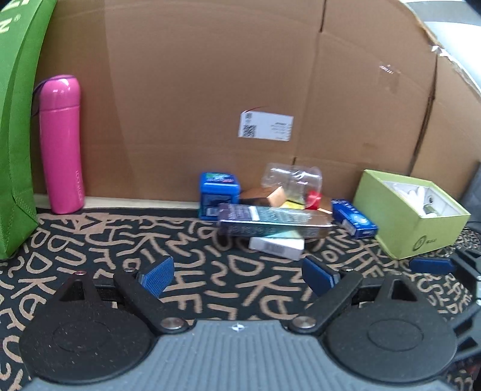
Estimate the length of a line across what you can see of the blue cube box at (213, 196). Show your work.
Actual size: about 5.2 cm
Edges: (200, 196), (238, 197)
Size in the image = sqrt((238 - 200)^2 + (197 - 196)^2) = 38 px
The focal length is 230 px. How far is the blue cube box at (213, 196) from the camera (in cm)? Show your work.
Distance from the camera = focal length * actual size / size in the image = 230 * 5.2 / 38 = 31.5 cm
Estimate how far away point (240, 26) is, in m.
0.230
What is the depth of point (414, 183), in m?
0.406
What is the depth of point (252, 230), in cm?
25.9
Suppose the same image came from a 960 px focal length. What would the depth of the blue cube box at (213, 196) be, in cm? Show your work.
Distance from the camera = focal length * actual size / size in the image = 960 * 5.2 / 38 = 131.4 cm
